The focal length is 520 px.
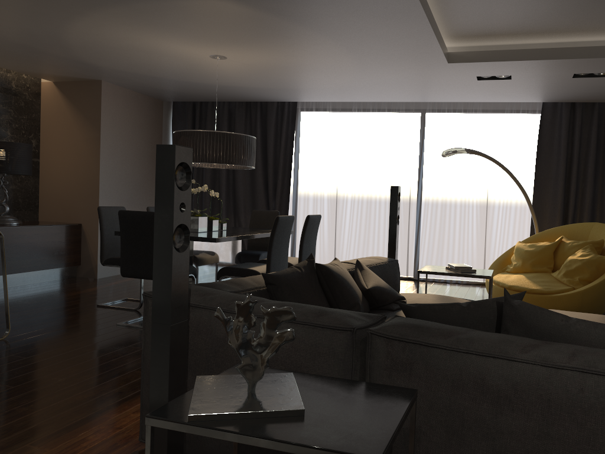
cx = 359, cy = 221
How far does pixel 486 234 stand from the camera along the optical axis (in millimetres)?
7375

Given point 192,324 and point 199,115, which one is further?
point 199,115

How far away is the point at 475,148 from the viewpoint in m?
7.33

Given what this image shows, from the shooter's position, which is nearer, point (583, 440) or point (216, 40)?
point (583, 440)

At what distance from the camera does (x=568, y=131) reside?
6754 millimetres

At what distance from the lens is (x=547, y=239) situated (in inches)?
230

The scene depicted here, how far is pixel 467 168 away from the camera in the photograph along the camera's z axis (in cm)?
739

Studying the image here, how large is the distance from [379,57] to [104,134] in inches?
151

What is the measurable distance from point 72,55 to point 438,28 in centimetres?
375

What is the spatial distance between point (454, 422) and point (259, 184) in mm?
6574

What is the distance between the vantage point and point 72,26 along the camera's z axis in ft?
14.5

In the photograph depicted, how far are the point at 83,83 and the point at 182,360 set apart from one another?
606 cm

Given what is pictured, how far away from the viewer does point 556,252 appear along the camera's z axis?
5.43 m

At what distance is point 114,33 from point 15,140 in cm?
292

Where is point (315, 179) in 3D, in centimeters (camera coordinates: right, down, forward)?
(-66, -64, 786)

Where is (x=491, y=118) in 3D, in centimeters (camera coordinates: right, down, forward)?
(186, -145, 732)

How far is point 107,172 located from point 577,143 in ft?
20.0

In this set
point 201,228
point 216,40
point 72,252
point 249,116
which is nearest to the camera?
point 216,40

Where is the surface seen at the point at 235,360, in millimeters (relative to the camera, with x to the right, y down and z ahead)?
(-473, 526, 1977)

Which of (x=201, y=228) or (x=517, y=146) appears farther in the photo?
(x=517, y=146)

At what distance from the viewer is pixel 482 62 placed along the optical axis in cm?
498

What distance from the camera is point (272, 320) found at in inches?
56.4

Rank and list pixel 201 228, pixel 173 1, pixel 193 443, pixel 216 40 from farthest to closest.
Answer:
pixel 201 228, pixel 216 40, pixel 173 1, pixel 193 443
